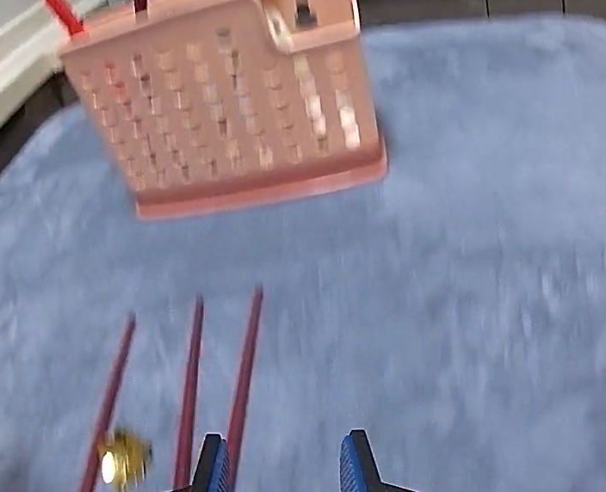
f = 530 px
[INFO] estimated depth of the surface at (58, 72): 31.0 inches
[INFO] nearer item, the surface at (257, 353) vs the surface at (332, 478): the surface at (332, 478)
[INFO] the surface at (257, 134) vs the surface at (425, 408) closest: the surface at (425, 408)
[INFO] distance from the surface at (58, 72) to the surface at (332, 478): 32.0 inches
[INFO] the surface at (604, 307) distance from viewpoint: 9.3 inches
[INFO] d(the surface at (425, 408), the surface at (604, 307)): 4.2 inches
